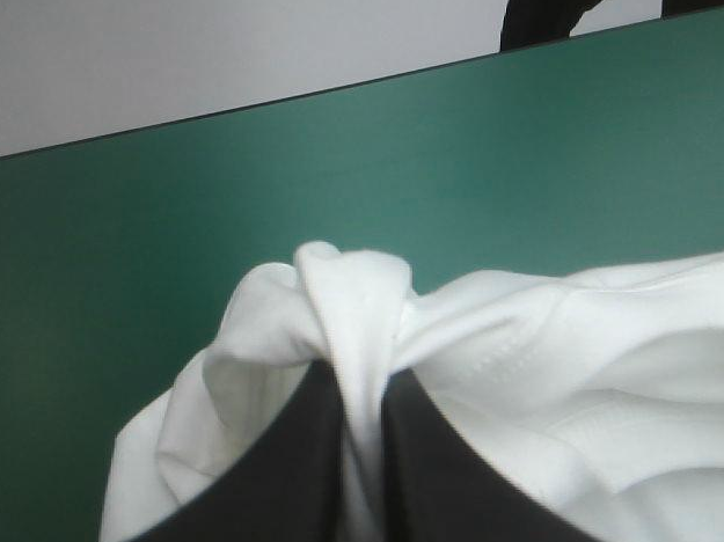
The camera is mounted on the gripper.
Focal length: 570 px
In this photo, of the spot at pixel (x=390, y=419) and the spot at pixel (x=373, y=246), the one closer to the camera is the spot at pixel (x=390, y=419).
In this photo, of the spot at pixel (x=499, y=225) and the spot at pixel (x=443, y=427), the one closer to the camera is the spot at pixel (x=443, y=427).
In this photo, of the spot at pixel (x=352, y=96) and the spot at pixel (x=178, y=232), the one closer to the camera is the spot at pixel (x=178, y=232).
The camera sees the spot at pixel (x=482, y=111) at a depth of 31 cm.
The direct distance between the spot at pixel (x=482, y=111) and the spot at pixel (x=499, y=225) works out to 7 cm.
The 3D distance between the spot at pixel (x=178, y=232) and the spot at pixel (x=373, y=246) comes to 9 cm.
